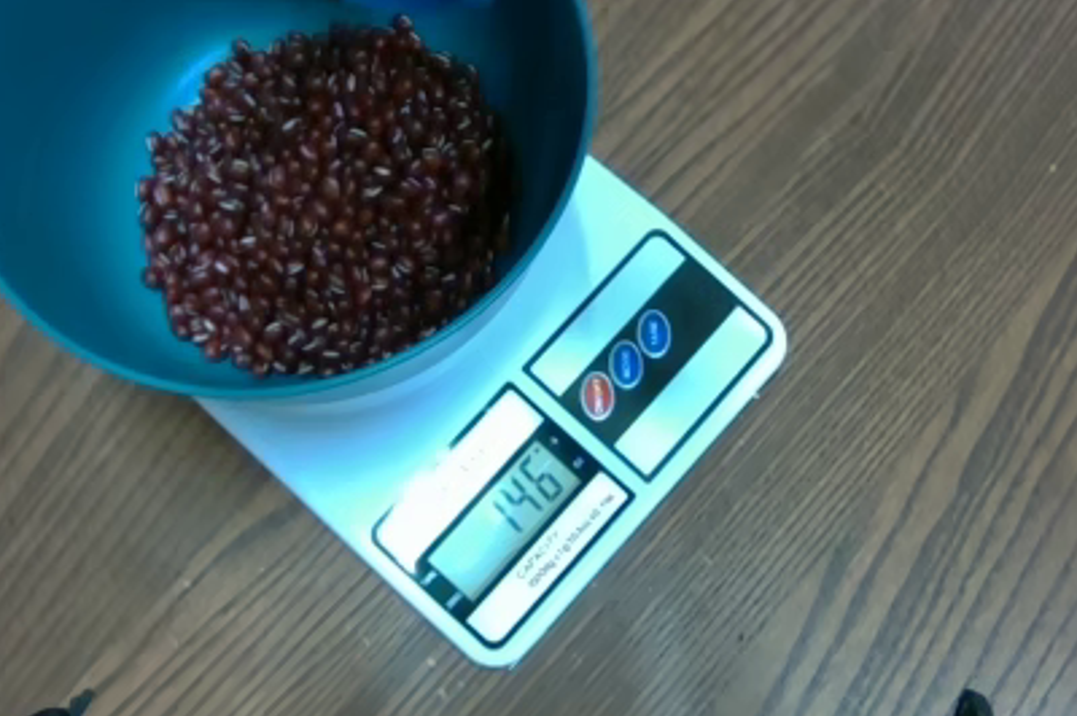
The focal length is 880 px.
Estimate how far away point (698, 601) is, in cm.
29.1
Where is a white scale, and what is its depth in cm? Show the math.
Pixel: (483, 472)
Endpoints: (348, 545), (660, 214)
Size in pixels = √((660 - 348)² + (545 - 214)²) = 455 px
True size ≈ 15.1 cm
Depth = focal length · true size / size in pixels = 880 · 15.1 / 455 = 29.2 cm
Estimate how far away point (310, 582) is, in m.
0.294
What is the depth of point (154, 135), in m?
0.280
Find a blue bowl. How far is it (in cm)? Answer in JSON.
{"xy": [87, 41], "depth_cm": 25.6}
